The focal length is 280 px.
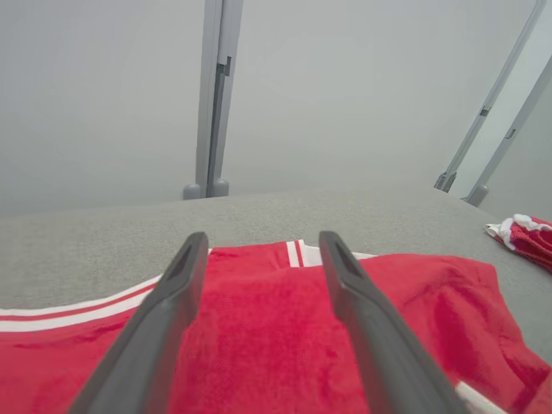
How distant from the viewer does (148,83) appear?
1.619 ft

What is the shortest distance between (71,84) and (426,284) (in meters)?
0.553

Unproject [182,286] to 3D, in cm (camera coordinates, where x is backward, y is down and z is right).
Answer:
(-7.7, 2.2, -2.6)

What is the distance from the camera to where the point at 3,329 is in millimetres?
145

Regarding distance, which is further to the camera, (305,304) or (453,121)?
(453,121)

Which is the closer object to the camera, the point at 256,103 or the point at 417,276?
the point at 417,276

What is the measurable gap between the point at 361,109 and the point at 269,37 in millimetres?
331

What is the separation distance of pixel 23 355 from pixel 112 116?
1.492 ft

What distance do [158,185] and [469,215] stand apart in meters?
0.593

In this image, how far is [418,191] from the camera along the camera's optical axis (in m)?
0.531

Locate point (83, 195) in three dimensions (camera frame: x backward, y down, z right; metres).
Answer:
(-0.530, -0.022, -0.371)

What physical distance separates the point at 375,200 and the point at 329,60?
383 mm

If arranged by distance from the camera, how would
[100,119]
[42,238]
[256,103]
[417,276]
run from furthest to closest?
[256,103]
[100,119]
[42,238]
[417,276]

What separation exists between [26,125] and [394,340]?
0.587 meters

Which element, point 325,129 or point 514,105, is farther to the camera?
point 514,105

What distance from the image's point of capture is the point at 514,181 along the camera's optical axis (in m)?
0.963

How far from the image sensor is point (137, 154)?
1.793ft

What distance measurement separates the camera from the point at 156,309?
0.069 m

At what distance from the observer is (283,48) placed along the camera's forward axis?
590 millimetres

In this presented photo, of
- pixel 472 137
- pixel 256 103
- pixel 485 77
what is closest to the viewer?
pixel 256 103

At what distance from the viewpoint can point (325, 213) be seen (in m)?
0.373

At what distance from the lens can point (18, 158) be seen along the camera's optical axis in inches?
17.69

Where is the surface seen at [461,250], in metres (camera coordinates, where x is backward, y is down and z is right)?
(-0.353, 0.055, 0.233)
